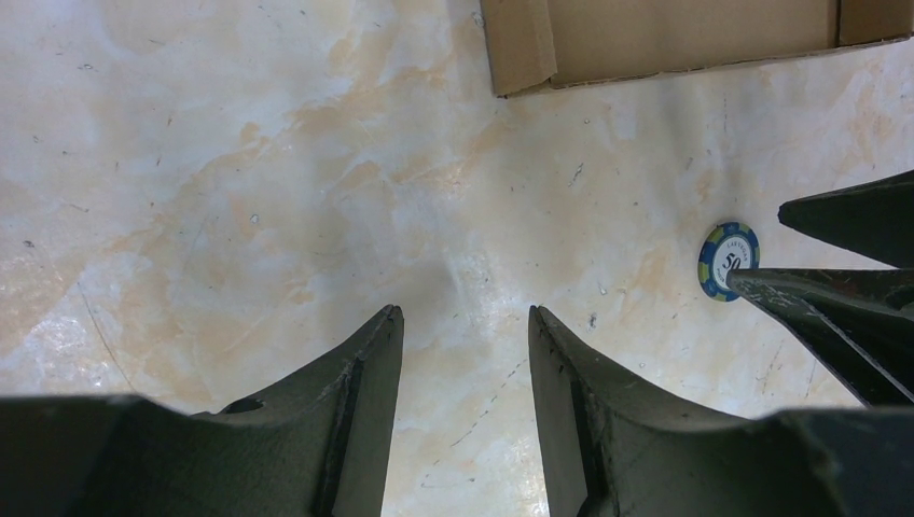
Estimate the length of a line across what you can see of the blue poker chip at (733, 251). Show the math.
Physical size ~ 4.0 cm
Endpoints: (706, 293), (749, 227)
Size in the image = sqrt((749 - 706)**2 + (293 - 227)**2) = 79 px
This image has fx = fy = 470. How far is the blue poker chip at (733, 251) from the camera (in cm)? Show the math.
Depth = focal length * physical size / size in the image = 470 * 4.0 / 79 = 23.8 cm
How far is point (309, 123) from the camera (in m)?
0.148
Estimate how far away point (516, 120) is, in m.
0.175
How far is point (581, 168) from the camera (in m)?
0.189
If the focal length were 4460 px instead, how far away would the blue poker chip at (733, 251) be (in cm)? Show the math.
Depth = focal length * physical size / size in the image = 4460 * 4.0 / 79 = 225.8 cm
